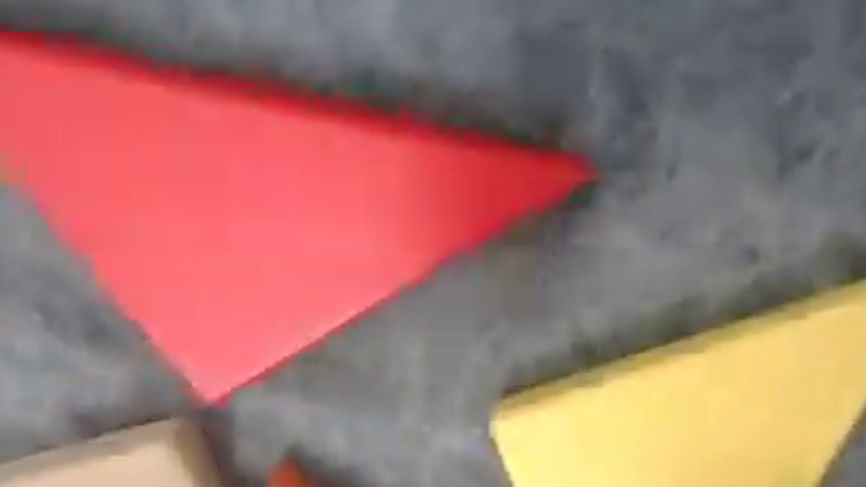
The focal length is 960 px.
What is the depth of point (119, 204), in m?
0.136
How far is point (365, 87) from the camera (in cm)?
13.5
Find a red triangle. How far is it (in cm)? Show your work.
Location: (227, 197)
Endpoints: (177, 370), (241, 80)
Span in the image = √((241 - 177)² + (370 - 80)²) = 297 px
True span ≈ 4.4 cm
Depth = focal length · true span / span in the image = 960 · 4.4 / 297 = 14.2 cm
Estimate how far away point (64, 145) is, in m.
0.133
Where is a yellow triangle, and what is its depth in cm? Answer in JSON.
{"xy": [704, 462], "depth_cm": 14.7}
